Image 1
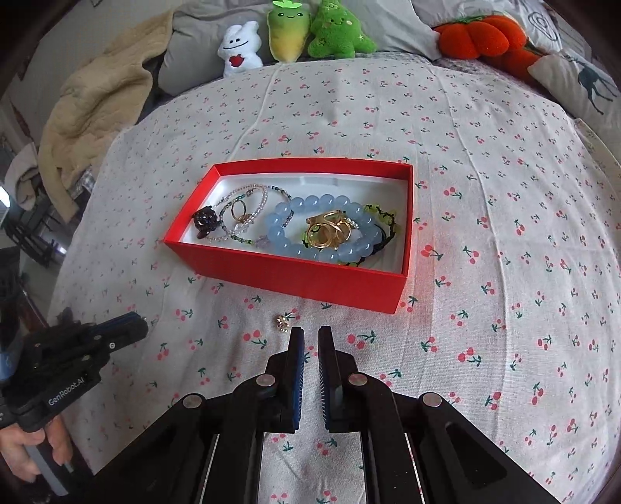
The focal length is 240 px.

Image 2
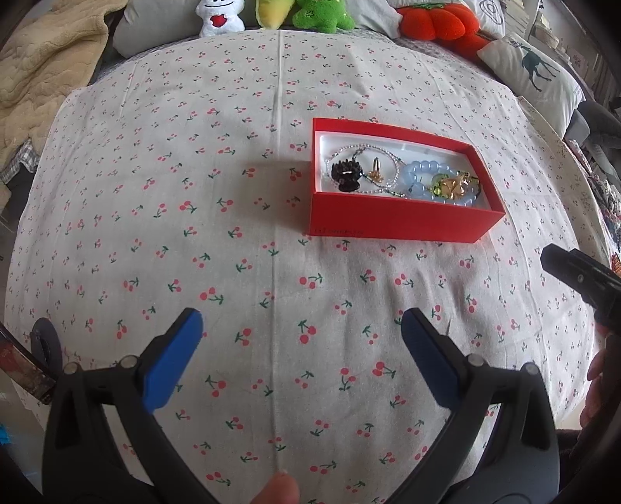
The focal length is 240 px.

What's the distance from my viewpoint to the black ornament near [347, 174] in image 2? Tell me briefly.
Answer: I'd say 172 millimeters.
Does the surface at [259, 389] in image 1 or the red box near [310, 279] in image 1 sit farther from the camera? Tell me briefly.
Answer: That's the red box near [310, 279] in image 1.
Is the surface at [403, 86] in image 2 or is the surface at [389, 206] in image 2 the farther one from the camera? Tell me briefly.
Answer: The surface at [403, 86] in image 2 is further.
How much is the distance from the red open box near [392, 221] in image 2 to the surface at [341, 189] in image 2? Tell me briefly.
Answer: About 48 millimeters.
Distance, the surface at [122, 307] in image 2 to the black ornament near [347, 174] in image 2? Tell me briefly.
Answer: Close to 218 millimeters.
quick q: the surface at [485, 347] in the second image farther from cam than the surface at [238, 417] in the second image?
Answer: yes
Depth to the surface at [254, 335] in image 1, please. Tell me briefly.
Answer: About 173 millimeters.
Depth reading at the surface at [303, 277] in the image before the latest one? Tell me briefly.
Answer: Depth: 144 millimeters.
